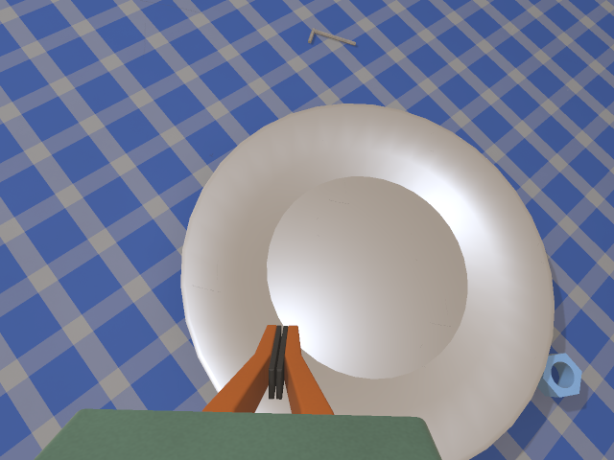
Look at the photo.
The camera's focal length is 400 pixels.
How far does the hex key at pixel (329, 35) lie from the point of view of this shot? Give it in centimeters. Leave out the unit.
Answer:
34.3
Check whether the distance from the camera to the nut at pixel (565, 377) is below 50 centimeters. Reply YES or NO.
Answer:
YES
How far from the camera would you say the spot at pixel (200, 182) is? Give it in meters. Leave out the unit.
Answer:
0.284
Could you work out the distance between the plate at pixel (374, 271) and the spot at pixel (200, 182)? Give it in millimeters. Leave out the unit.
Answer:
139
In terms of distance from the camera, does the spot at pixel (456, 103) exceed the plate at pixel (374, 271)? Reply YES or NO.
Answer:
YES
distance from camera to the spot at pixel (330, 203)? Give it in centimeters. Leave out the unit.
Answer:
28.8
